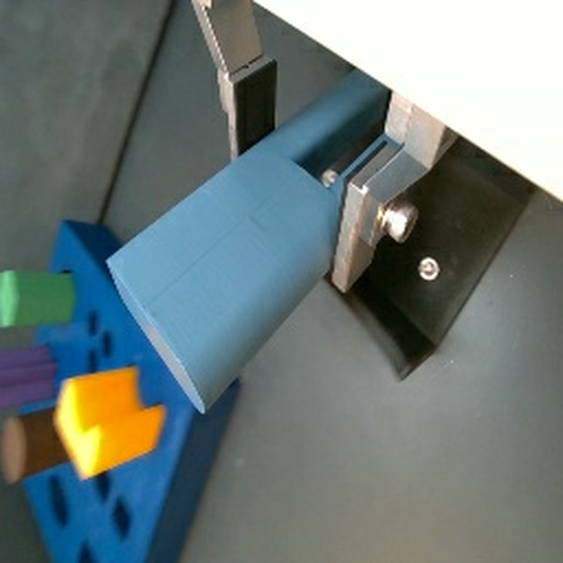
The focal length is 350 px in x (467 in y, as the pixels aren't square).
Prompt: Would the spot at (x=166, y=546) be farther from the viewpoint than the spot at (x=557, y=372)?
A: No
B: Yes
Response: B: Yes

Prompt: Which is the more distant of the spot at (x=97, y=535) and the spot at (x=513, y=348)?
A: the spot at (x=513, y=348)
B: the spot at (x=97, y=535)
Response: B: the spot at (x=97, y=535)

Prompt: Which has the larger distance to the camera, the spot at (x=111, y=520) or the spot at (x=352, y=157)?
A: the spot at (x=111, y=520)
B: the spot at (x=352, y=157)
Response: A: the spot at (x=111, y=520)

